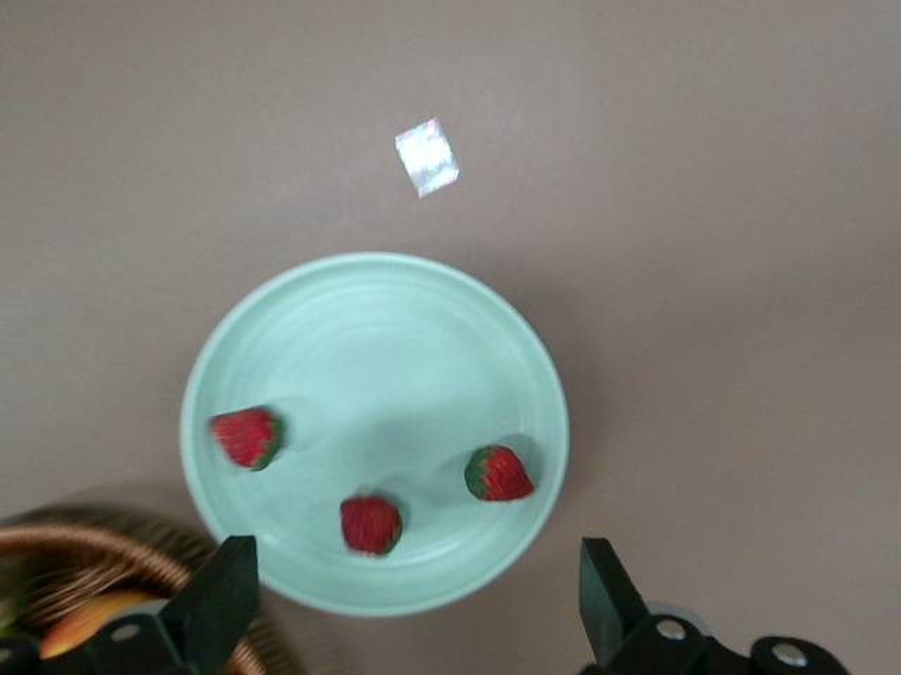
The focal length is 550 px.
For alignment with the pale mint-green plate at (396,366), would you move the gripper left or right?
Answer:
The pale mint-green plate at (396,366) lies to the gripper's left.
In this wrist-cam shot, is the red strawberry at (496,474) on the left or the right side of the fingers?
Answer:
Relative to the end effector, the red strawberry at (496,474) falls on the right.
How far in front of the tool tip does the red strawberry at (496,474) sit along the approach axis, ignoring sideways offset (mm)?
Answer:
To be level with the red strawberry at (496,474), the gripper must still advance 122 millimetres.
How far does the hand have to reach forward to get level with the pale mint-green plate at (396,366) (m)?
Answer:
The along-axis distance from the fingertips to the pale mint-green plate at (396,366) works out to 0.140 metres.
